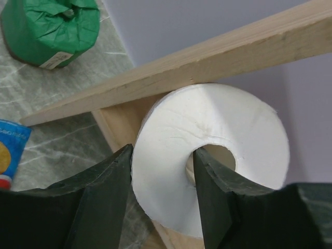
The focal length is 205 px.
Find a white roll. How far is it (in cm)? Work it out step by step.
Pixel: (223, 118)
Edges: (135, 197), (274, 109)
Apparent size = sqrt((274 - 135)^2 + (197 - 109)^2) = 165 px
True size: about 10.8 cm
Depth = focal length * true size / apparent size = 205 * 10.8 / 165 = 13.4 cm
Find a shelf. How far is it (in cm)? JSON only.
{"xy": [207, 67], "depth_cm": 11.8}
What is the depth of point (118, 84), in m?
0.169
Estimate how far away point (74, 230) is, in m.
0.064
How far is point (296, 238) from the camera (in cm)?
3.3
